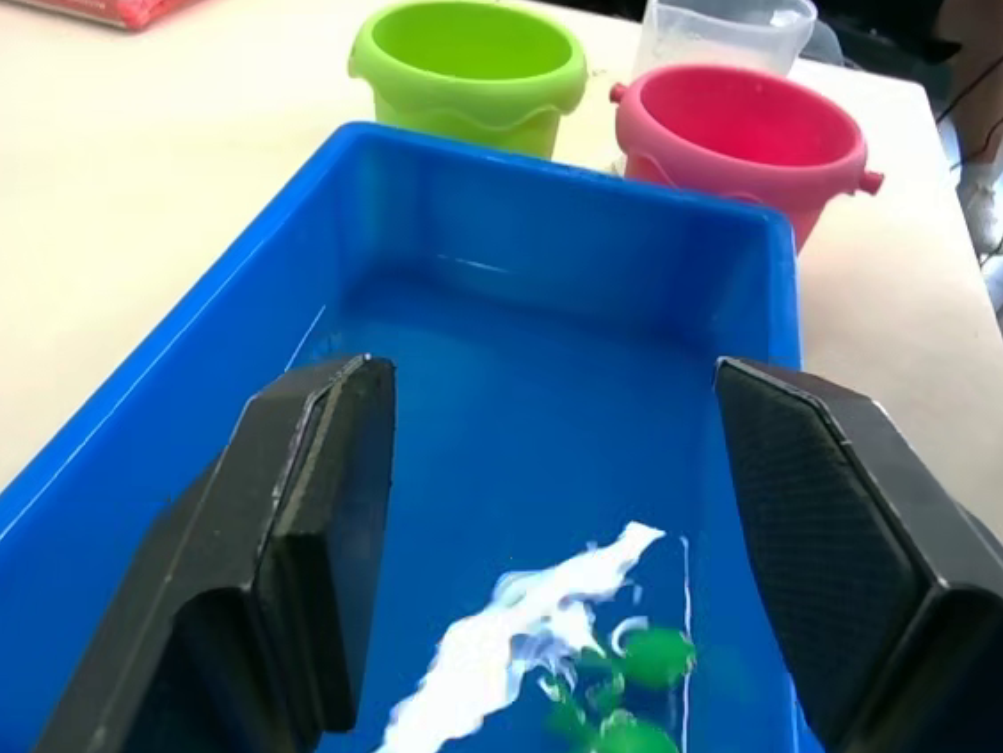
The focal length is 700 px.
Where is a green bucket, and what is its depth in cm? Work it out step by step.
Position in the image: (502, 91)
Endpoints: (354, 45), (582, 94)
Size in pixels = √((582 − 354)² + (94 − 45)²) = 233 px
Physical size ≈ 11.0 cm
Distance from the camera = focal length × physical size ÷ size in pixels = 700 × 11.0 ÷ 233 = 33.0 cm
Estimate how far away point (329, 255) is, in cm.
28.0
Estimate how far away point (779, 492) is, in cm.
7.6
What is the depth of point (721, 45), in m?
0.38
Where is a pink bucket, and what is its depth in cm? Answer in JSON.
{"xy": [751, 136], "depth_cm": 37.9}
